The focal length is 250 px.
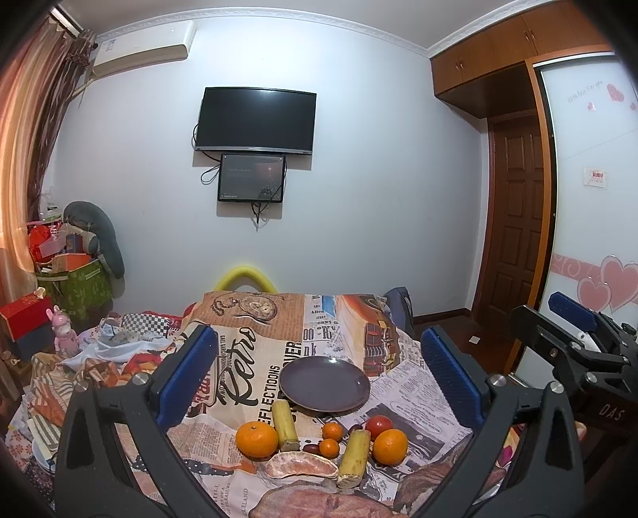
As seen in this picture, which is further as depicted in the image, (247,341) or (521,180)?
(521,180)

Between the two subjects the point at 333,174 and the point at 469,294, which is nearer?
the point at 333,174

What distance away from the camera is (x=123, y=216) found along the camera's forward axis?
1.21 metres

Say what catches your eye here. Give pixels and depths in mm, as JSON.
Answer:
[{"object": "tomato", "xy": [379, 425], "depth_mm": 334}, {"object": "peeled citrus segment", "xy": [300, 466], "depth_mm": 256}, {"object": "empty dark plate", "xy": [325, 383], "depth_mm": 488}, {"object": "TV", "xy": [256, 120], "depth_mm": 1282}]

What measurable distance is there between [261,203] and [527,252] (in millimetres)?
2092

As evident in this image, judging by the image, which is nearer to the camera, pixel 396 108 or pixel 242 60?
pixel 242 60

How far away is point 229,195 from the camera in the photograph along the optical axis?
133.3 centimetres

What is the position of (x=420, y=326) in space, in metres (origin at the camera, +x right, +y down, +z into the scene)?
(0.889, 0.618, 1.982)

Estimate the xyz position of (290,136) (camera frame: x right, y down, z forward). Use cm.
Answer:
(-17.4, -73.1, 136.0)

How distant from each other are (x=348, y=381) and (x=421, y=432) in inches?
8.22

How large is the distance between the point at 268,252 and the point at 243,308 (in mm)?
838

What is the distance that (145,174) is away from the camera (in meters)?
1.21

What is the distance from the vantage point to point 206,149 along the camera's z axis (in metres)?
1.24

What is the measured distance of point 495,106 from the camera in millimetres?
1398

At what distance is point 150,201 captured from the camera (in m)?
1.26

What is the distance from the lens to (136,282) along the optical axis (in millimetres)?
1321

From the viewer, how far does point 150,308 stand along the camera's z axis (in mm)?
1378

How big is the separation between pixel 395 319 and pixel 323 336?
1076 mm
